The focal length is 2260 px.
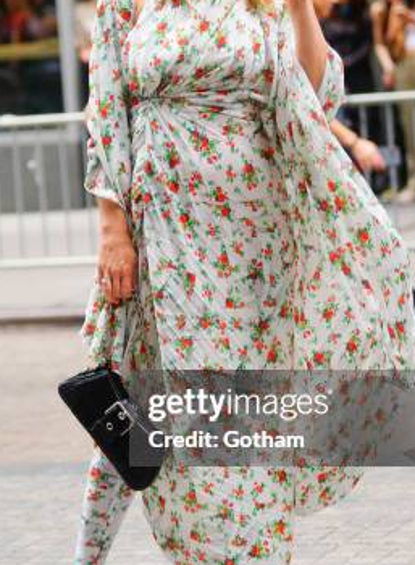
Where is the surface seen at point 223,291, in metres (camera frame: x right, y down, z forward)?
(0.04, 0.02, 5.28)

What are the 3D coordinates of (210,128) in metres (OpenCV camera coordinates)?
(0.01, -0.36, 5.27)

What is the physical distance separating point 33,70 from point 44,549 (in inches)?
451

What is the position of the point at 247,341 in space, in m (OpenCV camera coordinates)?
(0.10, 0.14, 5.32)

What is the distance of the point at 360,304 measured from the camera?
5273 mm

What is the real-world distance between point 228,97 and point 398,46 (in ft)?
36.7

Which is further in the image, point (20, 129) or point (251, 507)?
point (20, 129)

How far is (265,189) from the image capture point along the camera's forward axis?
17.4 feet

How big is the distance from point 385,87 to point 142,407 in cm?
1145

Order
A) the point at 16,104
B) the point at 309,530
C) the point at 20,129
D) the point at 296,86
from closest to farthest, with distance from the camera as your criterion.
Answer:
the point at 296,86, the point at 309,530, the point at 20,129, the point at 16,104

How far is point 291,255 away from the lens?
5.35m

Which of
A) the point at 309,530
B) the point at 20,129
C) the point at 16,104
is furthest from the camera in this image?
the point at 16,104

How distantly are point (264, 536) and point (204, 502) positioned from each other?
162 mm

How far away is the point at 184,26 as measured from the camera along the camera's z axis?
5.24m

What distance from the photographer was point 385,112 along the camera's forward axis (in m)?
12.4

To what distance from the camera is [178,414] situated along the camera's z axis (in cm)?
530

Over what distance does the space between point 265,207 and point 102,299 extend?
1.46 feet

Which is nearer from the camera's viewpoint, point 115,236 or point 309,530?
point 115,236

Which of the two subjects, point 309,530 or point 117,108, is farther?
point 309,530

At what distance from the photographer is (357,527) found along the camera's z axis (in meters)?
6.75

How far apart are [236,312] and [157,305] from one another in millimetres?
186

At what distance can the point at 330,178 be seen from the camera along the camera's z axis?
5245 mm

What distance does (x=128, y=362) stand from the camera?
5380mm
